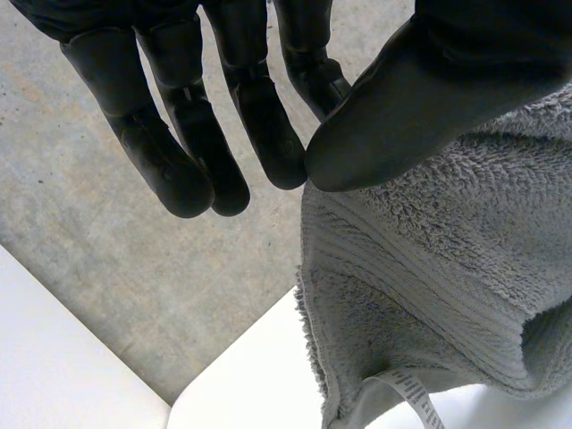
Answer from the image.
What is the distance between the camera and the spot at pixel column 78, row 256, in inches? 25.5
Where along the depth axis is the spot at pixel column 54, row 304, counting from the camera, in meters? 0.621
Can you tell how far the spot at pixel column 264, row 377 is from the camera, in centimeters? 52.3
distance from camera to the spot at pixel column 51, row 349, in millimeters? 534
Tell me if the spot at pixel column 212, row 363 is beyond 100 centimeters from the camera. Nope
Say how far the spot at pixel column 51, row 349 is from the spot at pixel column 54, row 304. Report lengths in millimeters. 112
